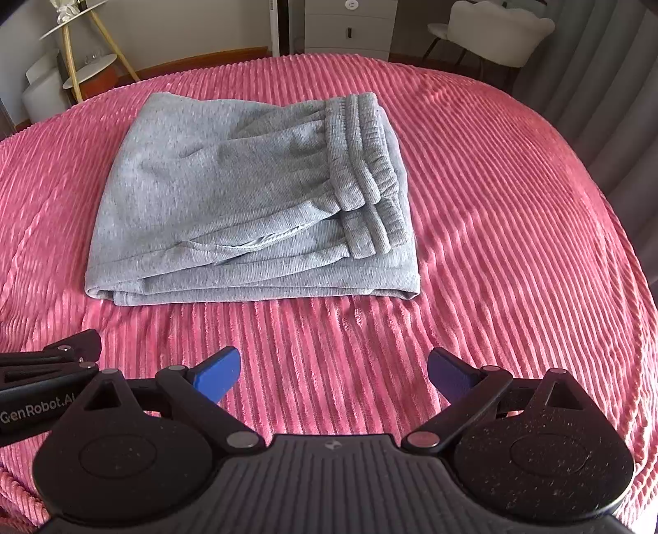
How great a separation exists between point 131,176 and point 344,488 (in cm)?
32.3

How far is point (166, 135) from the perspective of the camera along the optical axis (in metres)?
0.267

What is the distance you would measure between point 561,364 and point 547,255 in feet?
0.441

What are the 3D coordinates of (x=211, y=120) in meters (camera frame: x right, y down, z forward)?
(-0.134, -0.175, 0.282)

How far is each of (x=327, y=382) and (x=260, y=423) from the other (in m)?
0.063

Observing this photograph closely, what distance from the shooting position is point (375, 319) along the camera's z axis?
0.841 ft

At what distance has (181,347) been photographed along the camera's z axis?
0.242m

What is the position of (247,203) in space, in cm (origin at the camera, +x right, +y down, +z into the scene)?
(-7.3, -6.6, 24.6)

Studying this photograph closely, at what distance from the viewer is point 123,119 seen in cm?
36.7

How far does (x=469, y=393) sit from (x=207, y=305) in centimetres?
24.0

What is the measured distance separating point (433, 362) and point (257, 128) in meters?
0.272

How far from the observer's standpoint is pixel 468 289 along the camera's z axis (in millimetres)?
285

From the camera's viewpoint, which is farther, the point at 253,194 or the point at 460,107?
the point at 460,107

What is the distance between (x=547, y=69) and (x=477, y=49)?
1.268 feet

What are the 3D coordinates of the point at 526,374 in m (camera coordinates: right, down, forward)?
(0.184, 0.089, 0.244)

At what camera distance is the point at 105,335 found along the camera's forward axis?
0.777ft

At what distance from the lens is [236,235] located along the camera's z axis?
22.4cm

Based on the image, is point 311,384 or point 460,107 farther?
point 460,107

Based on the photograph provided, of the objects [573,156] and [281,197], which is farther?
[573,156]

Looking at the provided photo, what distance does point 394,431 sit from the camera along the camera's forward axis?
0.217m

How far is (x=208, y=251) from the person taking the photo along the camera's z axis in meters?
0.221
